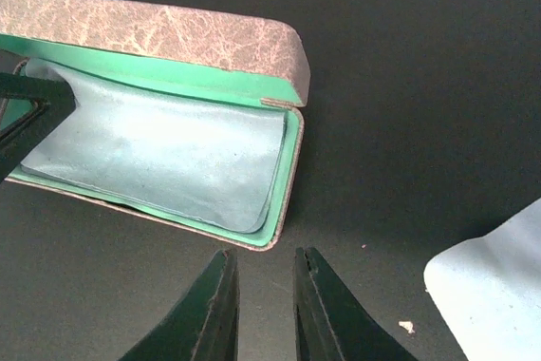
**Question:** What distance along the pointing axis separates the jaws from the light blue cloth at (195, 159)?
(A) 140mm
(B) 209mm
(C) 311mm
(D) 94mm
**Answer:** D

**Question:** Is the case lid positioned less than 30mm from the arm's fingertips?
(A) Yes
(B) No
**Answer:** B

**Question:** Should you shift left or right to be lined up with the light blue cloth at (195, 159)?
(A) left
(B) right
**Answer:** A

